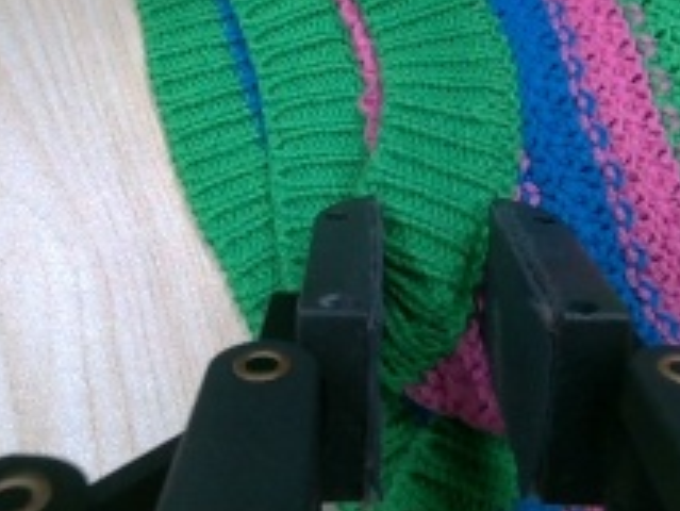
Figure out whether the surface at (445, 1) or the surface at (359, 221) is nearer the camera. the surface at (359, 221)
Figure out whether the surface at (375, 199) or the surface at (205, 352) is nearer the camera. the surface at (375, 199)
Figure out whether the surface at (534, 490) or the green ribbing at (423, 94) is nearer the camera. the surface at (534, 490)
